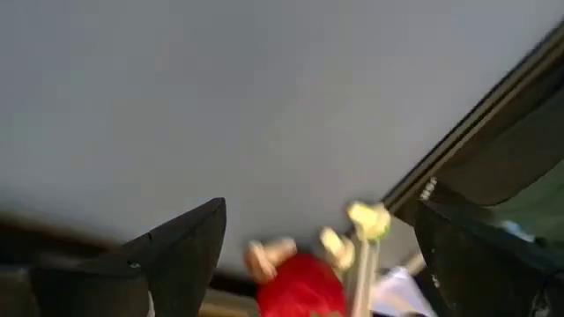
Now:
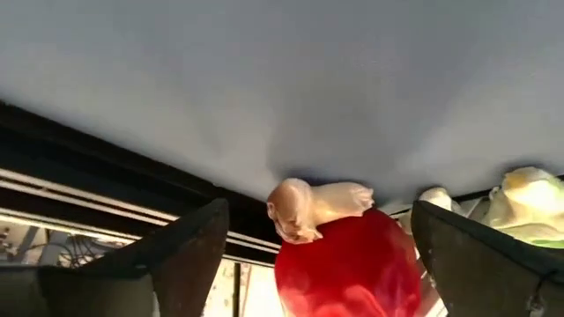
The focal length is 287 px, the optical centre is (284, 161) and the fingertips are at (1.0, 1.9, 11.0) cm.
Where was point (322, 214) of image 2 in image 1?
[274, 261]
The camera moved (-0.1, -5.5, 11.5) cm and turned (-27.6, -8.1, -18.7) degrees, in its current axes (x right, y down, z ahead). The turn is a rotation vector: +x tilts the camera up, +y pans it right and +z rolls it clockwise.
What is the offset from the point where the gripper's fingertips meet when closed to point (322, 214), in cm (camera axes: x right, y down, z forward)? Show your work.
Same point in image 1: (274, 261)
Lens distortion: small
Without the rotation = (274, 261) rotated by (27.6, 8.1, 18.7) degrees = (306, 119)
Shift in y = 119 - 214 = -95 px
Pixels from centre = 119 - 161 = -42 px
Depth = (focal length * move down - pixels from centre * move ahead) / shift = (287 * (-5.5) - (-42) * 11.5) / (-95) = (-1578.5 - (-483)) / (-95) = -1095.5 / (-95) = 11.5 cm
Right of the camera = (x - centre x) * depth / focal length = (322 - 284) * 11.5 / 287 = 1.5 cm
Down from the camera = (y - centre y) * depth / focal length = (214 - 161) * 11.5 / 287 = 2.1 cm
Offset = (right, down, depth) - fingertips = (1.5, 2.1, 11.5) - (1.0, 1.9, 11.0) = (0.5, 0.2, 0.5) cm
Between the fingers? maybe
